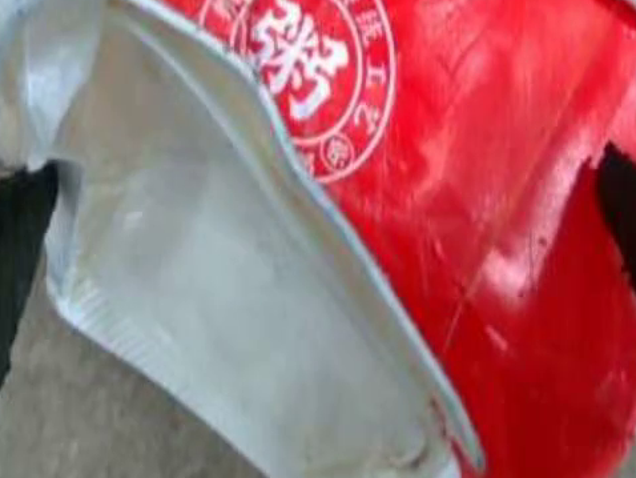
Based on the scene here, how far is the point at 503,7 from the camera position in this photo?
116mm

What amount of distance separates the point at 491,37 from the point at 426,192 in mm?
25

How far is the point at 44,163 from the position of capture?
4.44 inches

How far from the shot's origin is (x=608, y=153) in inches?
4.58

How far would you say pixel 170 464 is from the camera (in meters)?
0.13

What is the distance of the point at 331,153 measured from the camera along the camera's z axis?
109 millimetres

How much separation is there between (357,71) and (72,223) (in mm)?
57

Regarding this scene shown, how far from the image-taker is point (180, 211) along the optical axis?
0.12 metres

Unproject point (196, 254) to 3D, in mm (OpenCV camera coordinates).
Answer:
(-22, 2, 117)

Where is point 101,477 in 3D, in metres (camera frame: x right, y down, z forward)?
(-0.045, 0.037, 0.134)

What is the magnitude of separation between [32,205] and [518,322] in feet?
0.28

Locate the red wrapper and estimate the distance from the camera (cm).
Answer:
[378,47], 11.2 cm

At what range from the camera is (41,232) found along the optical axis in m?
0.12

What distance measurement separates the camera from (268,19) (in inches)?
4.39

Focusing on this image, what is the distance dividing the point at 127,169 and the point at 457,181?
5.8 cm
